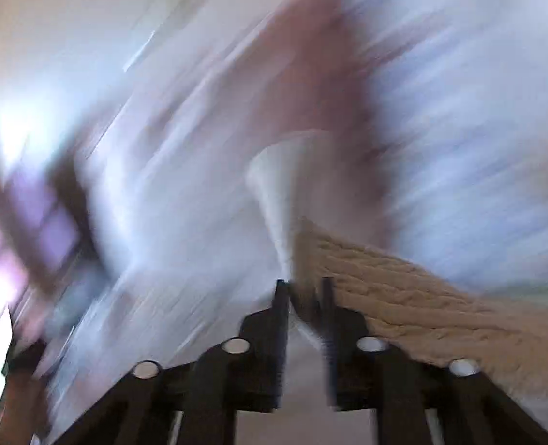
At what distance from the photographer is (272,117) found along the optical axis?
0.867 ft

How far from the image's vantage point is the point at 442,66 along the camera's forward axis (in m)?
0.182

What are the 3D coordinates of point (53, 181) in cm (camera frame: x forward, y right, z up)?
(67.5, -63.4, 10.9)

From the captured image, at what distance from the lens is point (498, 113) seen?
162 mm

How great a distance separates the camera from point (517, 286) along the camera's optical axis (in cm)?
20.0

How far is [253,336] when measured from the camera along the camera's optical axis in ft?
0.277

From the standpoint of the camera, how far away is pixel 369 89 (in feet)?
0.768

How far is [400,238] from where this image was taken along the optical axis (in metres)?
0.268

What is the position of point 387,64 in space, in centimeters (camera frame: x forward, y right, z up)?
(21.5, 9.3, 13.5)

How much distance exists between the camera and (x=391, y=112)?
9.15 inches

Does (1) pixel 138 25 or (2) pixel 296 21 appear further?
(1) pixel 138 25

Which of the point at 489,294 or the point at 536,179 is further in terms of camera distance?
the point at 489,294

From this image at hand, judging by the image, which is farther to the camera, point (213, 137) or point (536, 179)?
point (213, 137)

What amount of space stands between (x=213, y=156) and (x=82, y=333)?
482 mm

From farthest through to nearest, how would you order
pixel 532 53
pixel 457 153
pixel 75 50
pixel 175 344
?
pixel 75 50
pixel 175 344
pixel 457 153
pixel 532 53

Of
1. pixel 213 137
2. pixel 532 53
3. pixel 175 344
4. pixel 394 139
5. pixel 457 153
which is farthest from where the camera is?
pixel 175 344

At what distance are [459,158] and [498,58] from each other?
0.090m

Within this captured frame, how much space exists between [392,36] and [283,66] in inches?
3.97

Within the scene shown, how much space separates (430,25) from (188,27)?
1.105ft

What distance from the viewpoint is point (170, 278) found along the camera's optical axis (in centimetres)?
46.1

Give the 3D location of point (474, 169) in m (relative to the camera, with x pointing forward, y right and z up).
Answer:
(0.195, 0.157, 0.042)

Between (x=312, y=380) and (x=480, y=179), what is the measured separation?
0.225m

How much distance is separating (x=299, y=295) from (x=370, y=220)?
18.4 cm
